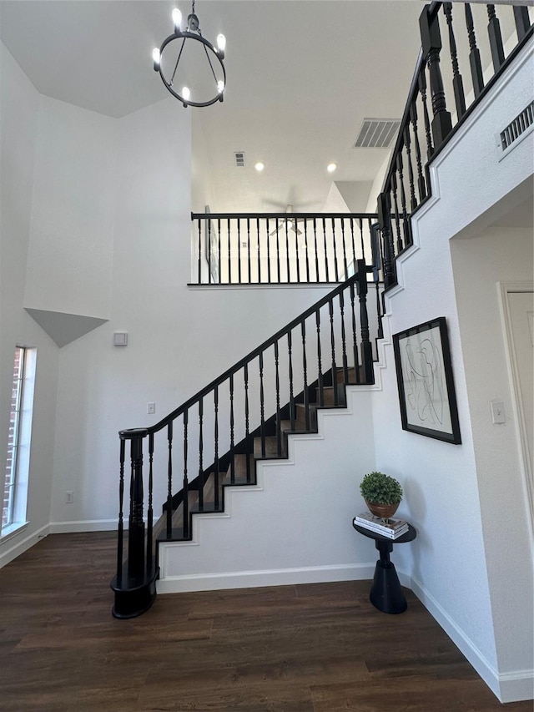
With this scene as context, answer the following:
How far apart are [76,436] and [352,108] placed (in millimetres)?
5764

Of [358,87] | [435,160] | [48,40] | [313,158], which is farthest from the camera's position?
[313,158]

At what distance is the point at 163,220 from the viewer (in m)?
4.12

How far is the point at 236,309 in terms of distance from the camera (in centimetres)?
399

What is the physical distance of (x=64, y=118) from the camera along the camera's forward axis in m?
3.71

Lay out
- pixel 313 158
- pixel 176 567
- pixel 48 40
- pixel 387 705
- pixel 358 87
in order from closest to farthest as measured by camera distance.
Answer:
pixel 387 705 → pixel 176 567 → pixel 48 40 → pixel 358 87 → pixel 313 158

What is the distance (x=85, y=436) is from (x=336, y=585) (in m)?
2.99

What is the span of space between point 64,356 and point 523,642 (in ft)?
14.6

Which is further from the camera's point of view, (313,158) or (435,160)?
(313,158)

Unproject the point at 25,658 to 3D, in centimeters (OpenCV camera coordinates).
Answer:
(-138, 173, 185)

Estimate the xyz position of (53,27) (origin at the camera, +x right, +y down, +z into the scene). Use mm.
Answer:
(-2117, -3257, 3209)

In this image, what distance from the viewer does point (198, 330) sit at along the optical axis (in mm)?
3934

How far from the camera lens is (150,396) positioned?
12.4 ft

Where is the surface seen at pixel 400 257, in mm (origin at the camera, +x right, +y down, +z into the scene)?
(994, -736, 2414)

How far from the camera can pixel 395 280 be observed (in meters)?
2.56

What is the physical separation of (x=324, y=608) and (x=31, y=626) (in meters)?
1.92

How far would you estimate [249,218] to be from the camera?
14.3 feet

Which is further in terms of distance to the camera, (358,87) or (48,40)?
(358,87)

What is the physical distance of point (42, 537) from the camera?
3.42 meters

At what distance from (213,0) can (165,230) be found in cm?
236

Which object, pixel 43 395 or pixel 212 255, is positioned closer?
pixel 43 395

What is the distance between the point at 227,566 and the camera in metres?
2.47

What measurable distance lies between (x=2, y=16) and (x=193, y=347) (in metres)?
3.51
